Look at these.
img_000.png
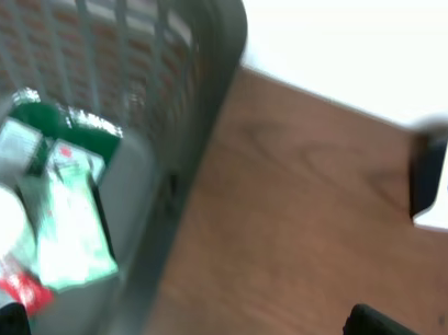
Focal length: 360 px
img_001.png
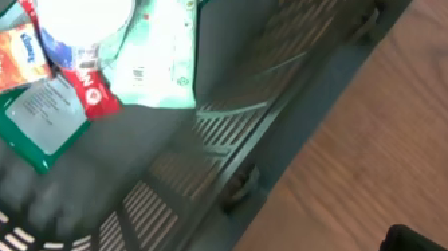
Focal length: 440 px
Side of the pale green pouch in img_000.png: left.
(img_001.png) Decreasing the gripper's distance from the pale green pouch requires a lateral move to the left.
